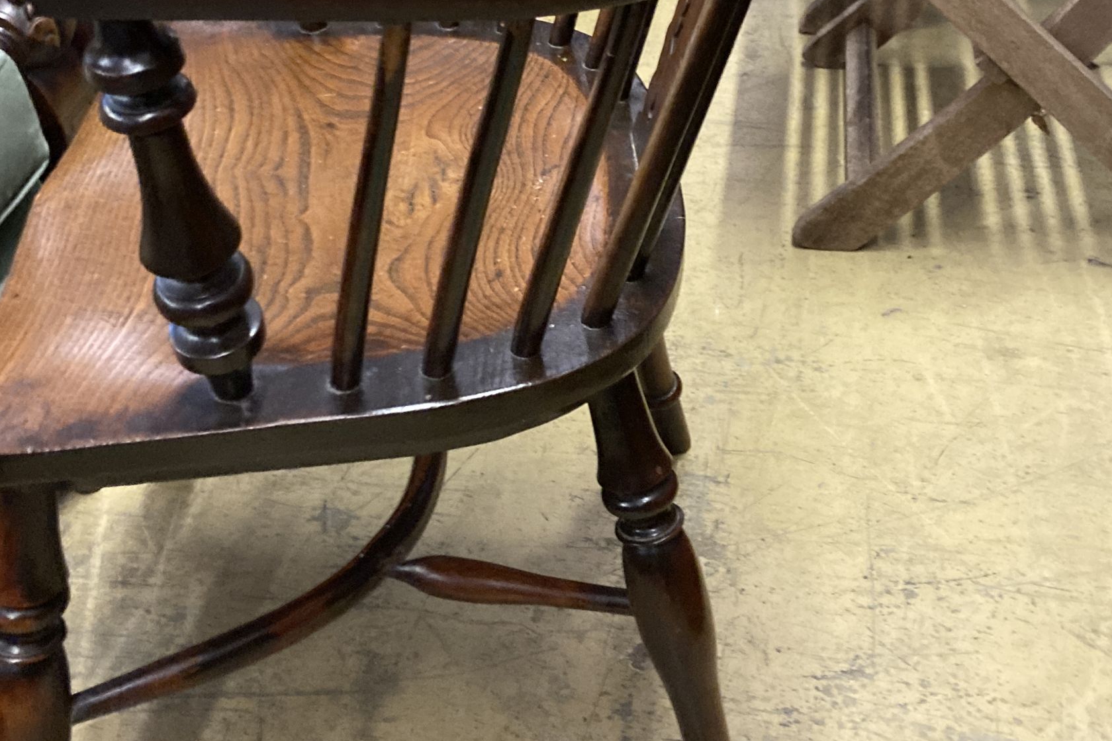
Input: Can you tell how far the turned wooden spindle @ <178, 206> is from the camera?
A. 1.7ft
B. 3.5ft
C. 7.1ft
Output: B
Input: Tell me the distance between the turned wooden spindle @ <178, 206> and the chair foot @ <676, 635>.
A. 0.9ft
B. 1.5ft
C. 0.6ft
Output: B
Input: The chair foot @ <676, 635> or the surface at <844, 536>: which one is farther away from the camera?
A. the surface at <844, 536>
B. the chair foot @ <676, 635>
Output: A
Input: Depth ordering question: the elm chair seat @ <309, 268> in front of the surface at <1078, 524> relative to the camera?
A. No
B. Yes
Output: B
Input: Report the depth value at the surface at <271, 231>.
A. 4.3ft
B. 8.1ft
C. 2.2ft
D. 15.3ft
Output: A
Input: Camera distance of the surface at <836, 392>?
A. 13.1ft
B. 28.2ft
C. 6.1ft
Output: C
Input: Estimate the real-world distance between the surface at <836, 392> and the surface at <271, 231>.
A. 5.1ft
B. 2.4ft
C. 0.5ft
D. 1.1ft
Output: B
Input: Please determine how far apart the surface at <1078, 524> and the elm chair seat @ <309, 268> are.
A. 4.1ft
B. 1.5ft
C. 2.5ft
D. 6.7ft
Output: C
